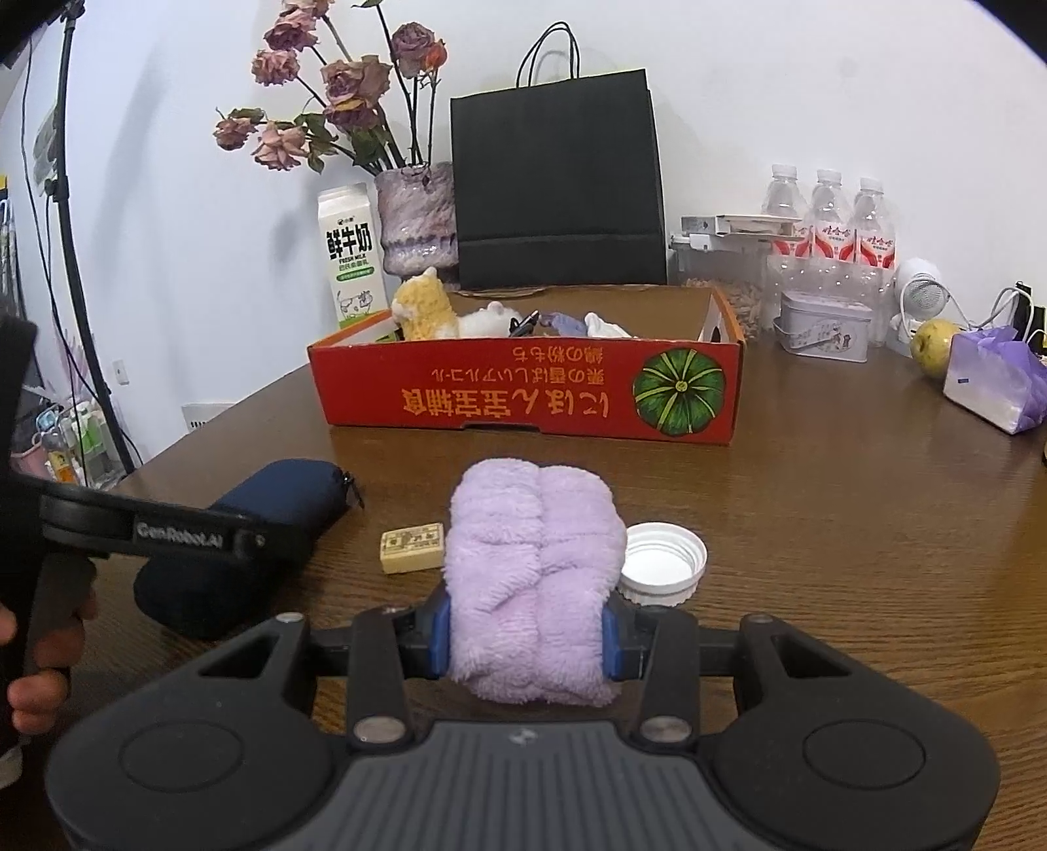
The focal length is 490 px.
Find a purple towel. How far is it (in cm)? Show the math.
Position in the image: (532, 577)
Edge pixels: (445, 578), (616, 586)
Size in pixels = √((616 − 445)² + (586 − 578)²) = 171 px
True size ≈ 4.4 cm
Depth = focal length × true size / size in pixels = 490 × 4.4 / 171 = 12.6 cm
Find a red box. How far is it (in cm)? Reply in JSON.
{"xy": [523, 387], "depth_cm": 32.0}
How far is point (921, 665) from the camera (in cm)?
13.4
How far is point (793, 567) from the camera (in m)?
0.198
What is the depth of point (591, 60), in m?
0.473
